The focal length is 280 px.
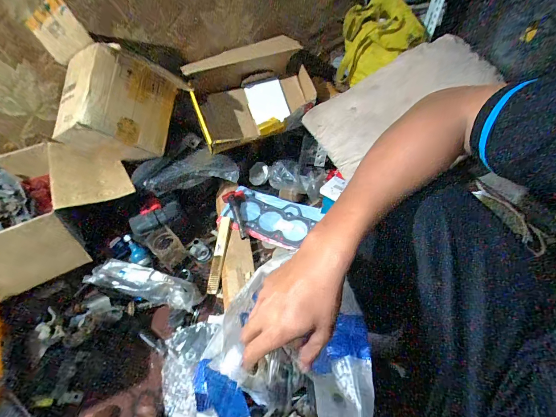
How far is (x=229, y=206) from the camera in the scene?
0.868 m

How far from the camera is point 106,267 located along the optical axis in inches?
28.51

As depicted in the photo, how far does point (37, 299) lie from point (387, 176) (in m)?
0.793

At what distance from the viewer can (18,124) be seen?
0.777 metres

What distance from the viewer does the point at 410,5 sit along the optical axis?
36.66 inches

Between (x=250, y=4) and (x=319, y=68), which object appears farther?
(x=319, y=68)

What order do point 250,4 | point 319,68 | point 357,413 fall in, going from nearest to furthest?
point 357,413 < point 250,4 < point 319,68

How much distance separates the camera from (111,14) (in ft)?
2.375

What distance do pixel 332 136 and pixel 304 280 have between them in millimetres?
573

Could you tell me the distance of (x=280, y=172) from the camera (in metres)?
0.947

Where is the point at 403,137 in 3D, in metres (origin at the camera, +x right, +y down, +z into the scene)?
(0.146, -0.082, 0.327)

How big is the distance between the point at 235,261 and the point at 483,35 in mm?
917

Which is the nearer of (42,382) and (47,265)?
(42,382)

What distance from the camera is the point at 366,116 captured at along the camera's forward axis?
0.767 meters

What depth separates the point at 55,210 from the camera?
24.15 inches

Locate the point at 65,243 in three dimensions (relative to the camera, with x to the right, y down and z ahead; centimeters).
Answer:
(-49.7, 8.1, 66.0)

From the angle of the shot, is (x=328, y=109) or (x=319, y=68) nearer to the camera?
(x=328, y=109)

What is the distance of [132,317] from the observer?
68.5 cm

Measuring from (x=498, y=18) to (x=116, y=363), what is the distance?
1.297 metres

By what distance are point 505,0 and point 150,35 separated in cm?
94.0

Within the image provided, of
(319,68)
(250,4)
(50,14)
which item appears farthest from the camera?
(319,68)

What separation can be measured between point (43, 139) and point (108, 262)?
1.411 ft

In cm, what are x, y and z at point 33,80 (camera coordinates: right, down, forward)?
(-64.3, -33.7, 74.2)
